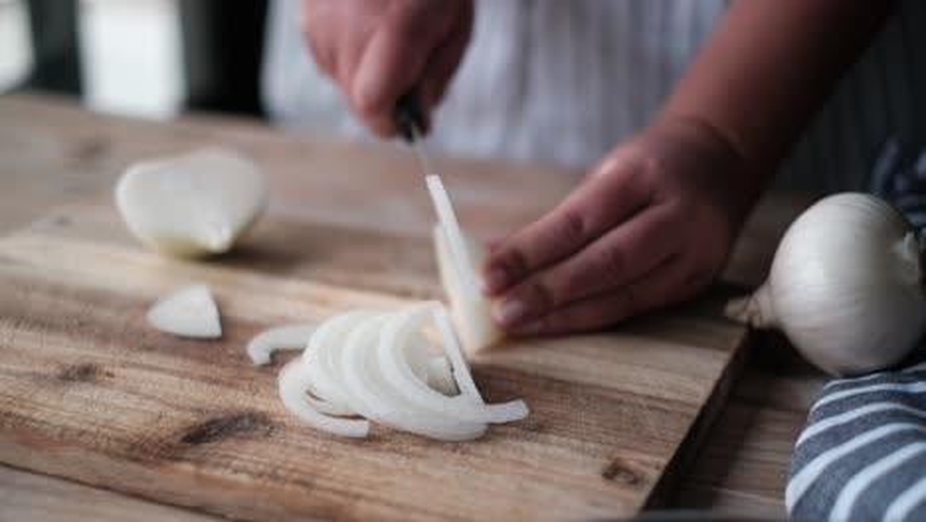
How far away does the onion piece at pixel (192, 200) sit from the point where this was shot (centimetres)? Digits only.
91.0
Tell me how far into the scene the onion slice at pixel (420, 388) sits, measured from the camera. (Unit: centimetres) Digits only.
76.4
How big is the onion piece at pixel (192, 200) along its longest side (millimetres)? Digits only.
78
